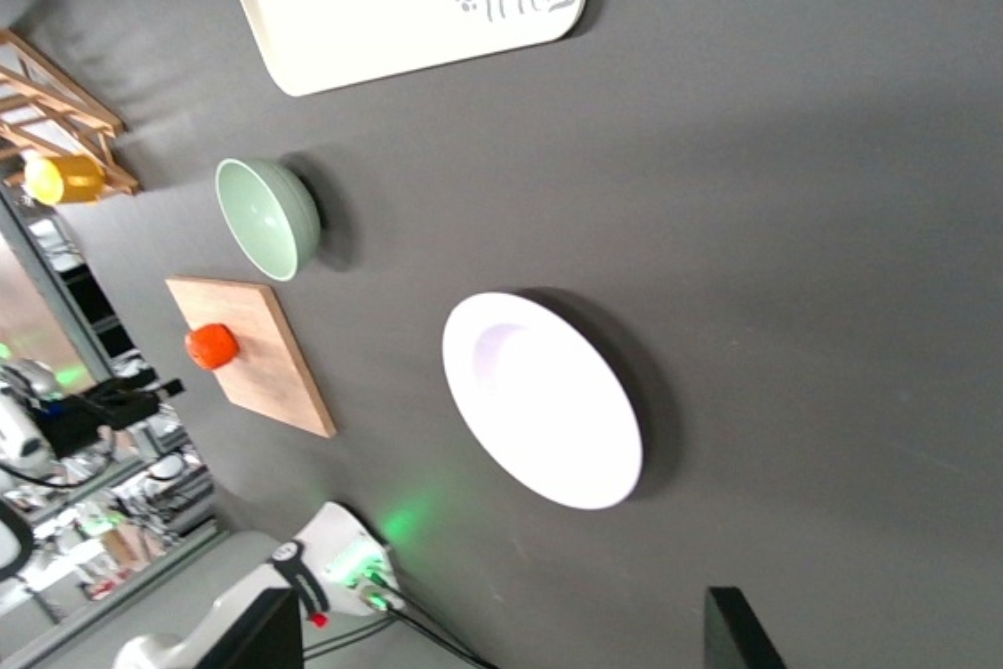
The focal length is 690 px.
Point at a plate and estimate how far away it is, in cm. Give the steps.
Pixel: (536, 392)
Edges: (459, 304), (624, 497)
Size in pixels = sqrt((624 - 459)^2 + (497 - 304)^2) = 254 px
Physical size: about 21.9 cm
Distance = focal length * physical size / size in pixels = 690 * 21.9 / 254 = 59.5 cm
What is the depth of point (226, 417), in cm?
132.2
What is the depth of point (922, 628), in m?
0.495
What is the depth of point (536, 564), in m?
0.818
